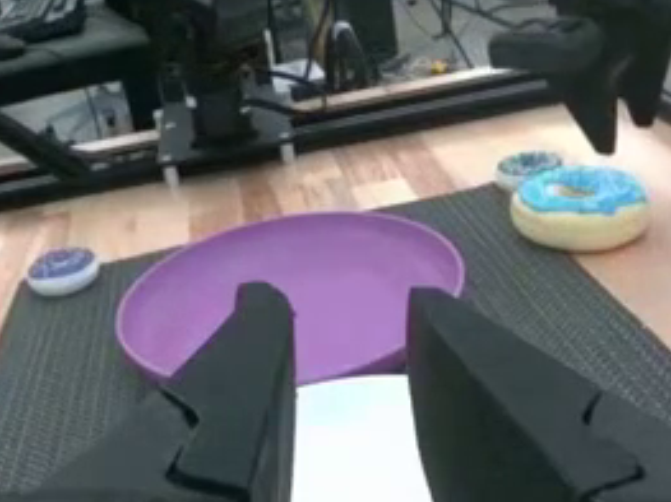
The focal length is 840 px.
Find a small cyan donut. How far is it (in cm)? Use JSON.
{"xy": [577, 205], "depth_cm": 50.7}
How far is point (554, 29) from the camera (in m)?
0.45
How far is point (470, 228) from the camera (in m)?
0.56
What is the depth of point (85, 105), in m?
1.15
